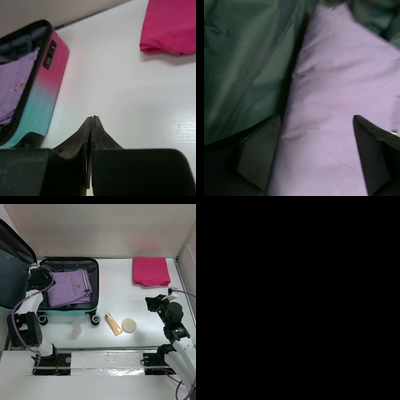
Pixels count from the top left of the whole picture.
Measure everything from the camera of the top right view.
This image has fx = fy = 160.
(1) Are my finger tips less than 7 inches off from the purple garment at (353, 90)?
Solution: yes
